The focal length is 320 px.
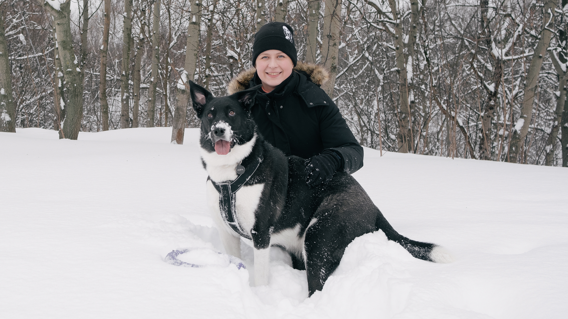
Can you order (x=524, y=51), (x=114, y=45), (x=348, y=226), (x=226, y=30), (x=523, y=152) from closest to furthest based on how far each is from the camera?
(x=348, y=226)
(x=524, y=51)
(x=523, y=152)
(x=226, y=30)
(x=114, y=45)

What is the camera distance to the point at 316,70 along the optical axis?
2998 millimetres

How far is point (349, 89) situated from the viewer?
582 inches

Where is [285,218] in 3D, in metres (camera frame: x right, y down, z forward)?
(0.01, 0.41, 2.23)

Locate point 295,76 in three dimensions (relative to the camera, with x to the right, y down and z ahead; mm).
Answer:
(98, -712, 2762)

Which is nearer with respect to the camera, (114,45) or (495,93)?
(495,93)

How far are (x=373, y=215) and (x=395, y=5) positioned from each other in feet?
30.9

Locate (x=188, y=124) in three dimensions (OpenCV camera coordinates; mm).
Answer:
(-6612, -2462, 22453)

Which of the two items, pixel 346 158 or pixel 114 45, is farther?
pixel 114 45

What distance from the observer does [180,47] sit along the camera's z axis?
19094mm

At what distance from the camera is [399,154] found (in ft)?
25.3

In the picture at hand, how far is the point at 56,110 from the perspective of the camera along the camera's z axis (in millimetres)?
9484

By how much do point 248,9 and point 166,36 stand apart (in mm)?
11936

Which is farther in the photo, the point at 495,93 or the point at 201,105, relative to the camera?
the point at 495,93

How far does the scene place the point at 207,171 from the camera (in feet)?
7.30

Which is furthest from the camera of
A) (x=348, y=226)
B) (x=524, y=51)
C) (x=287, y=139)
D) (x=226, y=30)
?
(x=226, y=30)

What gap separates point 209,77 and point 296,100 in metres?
10.6

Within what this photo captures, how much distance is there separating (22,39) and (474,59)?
1746 centimetres

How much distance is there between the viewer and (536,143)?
13828 millimetres

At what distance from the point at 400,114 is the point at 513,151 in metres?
2.94

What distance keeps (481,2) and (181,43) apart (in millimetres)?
14738

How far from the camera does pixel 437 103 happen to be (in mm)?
7727

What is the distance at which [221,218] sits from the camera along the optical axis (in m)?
2.16
